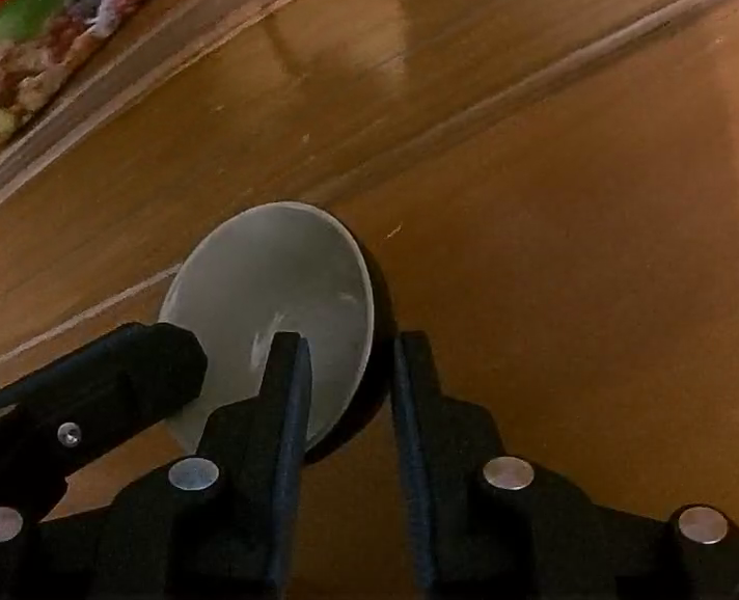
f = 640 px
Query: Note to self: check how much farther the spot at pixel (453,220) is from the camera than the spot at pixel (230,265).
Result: Depth difference is 6.0 centimetres.
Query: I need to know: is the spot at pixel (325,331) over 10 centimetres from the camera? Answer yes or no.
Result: Yes
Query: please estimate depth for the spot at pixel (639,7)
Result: Its depth is about 18.4 centimetres.
